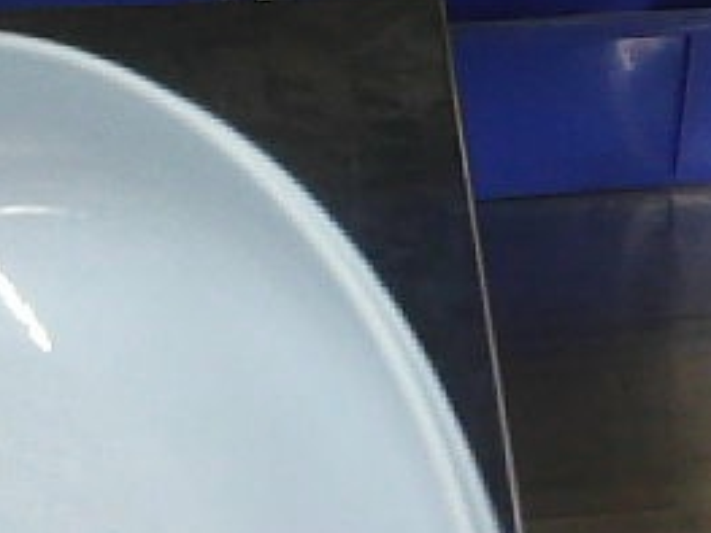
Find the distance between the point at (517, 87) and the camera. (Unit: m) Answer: 1.108 meters
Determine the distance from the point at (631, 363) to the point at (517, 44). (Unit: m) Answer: 0.271 meters
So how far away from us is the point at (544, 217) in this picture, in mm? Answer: 1162 millimeters
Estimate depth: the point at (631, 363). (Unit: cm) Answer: 100.0 centimeters
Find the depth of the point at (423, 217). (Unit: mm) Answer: 460 millimeters
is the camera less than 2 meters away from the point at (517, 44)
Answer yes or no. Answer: Yes
